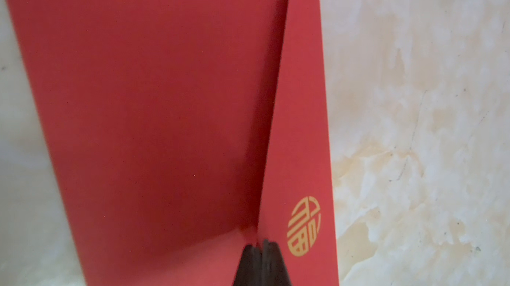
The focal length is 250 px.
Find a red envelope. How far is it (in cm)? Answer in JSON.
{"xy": [163, 95], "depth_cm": 9.2}
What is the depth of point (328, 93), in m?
0.13
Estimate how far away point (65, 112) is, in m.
0.08
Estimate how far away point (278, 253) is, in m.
0.09
